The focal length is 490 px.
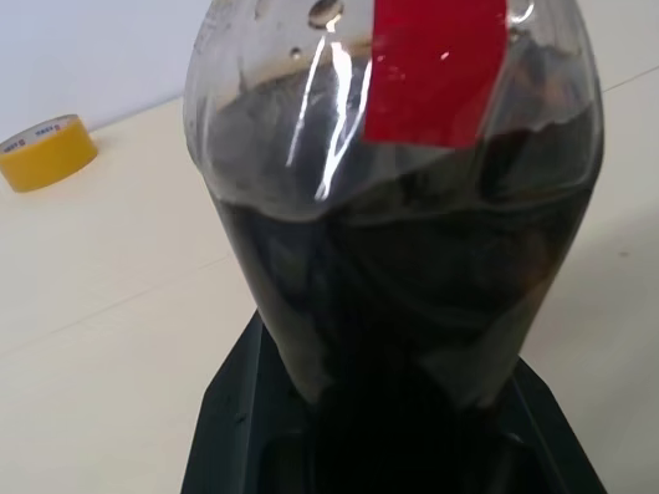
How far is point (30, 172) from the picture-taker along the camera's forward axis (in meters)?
0.452

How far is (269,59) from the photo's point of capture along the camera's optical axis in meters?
0.062

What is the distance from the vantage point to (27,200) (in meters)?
0.445

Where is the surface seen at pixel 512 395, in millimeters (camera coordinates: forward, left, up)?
(70, -26, -21)

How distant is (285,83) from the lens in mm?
60

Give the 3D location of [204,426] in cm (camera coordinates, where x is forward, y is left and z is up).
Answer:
(6.3, 1.6, -2.3)

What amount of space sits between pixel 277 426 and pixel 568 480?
36 millimetres

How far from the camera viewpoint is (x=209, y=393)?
0.223ft

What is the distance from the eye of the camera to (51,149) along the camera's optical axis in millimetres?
452

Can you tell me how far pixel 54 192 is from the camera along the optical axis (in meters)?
0.445

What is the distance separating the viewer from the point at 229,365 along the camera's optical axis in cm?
7.2

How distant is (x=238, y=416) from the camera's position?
0.202 ft

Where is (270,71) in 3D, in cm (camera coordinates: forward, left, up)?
(6.1, 0.7, 2.2)
